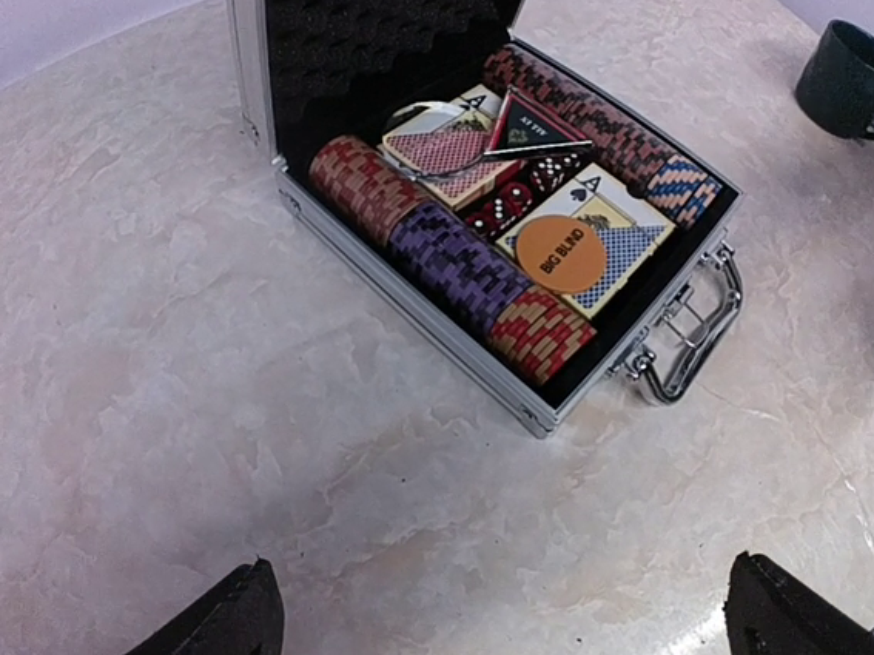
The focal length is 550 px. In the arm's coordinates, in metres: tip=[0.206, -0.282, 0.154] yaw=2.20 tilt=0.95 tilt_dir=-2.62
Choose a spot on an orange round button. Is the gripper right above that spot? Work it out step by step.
Orange round button: at (560, 250)
Where the gripper would land: (455, 596)
Offset right in the picture ≈ 0.052 m
Offset up in the picture ≈ 0.168 m
Picture right, in the arm's axes = (cos(yaw), sin(yaw)) = (cos(2.20), sin(2.20)) = (-0.589, 0.808)
Picture up, in the arm's axes = (-sin(yaw), cos(yaw)) = (-0.808, -0.589)
Move = offset right × picture right + offset up × picture up = 0.052 × (-0.589, 0.808) + 0.168 × (-0.808, -0.589) = (-0.166, -0.057) m
New position = tip + move = (0.206, -0.282) + (-0.166, -0.057) = (0.040, -0.339) m
Distance to move = √((-0.166)² + (-0.057)²) = 0.176 m
Lined up (within 0.02 m)? 0.176 ≥ 0.02, so no
